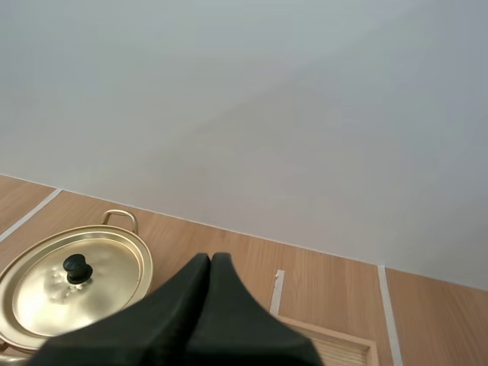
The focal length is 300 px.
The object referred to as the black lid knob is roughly 3 cm long.
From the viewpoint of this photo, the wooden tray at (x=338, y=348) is 37 cm away.
